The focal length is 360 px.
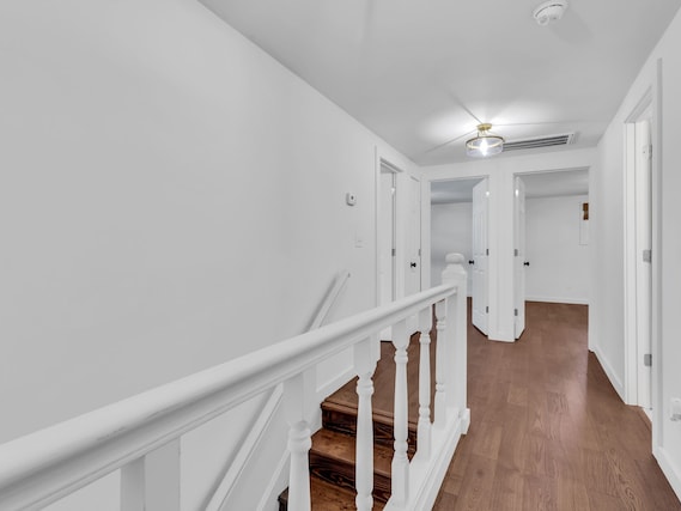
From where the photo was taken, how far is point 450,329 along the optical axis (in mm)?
1980

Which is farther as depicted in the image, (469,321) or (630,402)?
(469,321)

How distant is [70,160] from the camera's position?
3.68 feet

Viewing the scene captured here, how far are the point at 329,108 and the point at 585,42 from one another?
4.86 ft

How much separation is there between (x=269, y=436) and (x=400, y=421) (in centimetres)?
88

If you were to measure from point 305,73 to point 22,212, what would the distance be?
1.65 metres

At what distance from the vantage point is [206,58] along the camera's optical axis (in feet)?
5.22

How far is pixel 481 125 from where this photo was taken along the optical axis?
294 centimetres

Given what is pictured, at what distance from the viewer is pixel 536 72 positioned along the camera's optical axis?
6.97ft

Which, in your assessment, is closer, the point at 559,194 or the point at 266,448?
the point at 266,448

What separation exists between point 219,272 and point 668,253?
6.67ft

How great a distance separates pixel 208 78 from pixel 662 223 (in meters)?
2.19

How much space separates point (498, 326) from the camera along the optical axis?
13.1 ft

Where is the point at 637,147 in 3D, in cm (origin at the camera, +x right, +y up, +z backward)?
(190, 69, -234)

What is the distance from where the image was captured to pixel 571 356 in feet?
11.5

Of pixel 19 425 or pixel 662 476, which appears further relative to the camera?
pixel 662 476

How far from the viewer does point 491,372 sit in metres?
3.03

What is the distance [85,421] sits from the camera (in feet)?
1.23

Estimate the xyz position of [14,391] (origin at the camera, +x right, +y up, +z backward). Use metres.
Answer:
(-0.89, -0.37, -0.99)

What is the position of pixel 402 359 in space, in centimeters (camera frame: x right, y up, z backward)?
(20, -34, -118)

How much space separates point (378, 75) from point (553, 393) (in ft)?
8.11

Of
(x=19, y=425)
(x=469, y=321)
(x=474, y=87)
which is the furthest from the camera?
(x=469, y=321)

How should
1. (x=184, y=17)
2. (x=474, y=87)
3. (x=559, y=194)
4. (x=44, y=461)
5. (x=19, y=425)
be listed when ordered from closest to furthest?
(x=44, y=461)
(x=19, y=425)
(x=184, y=17)
(x=474, y=87)
(x=559, y=194)
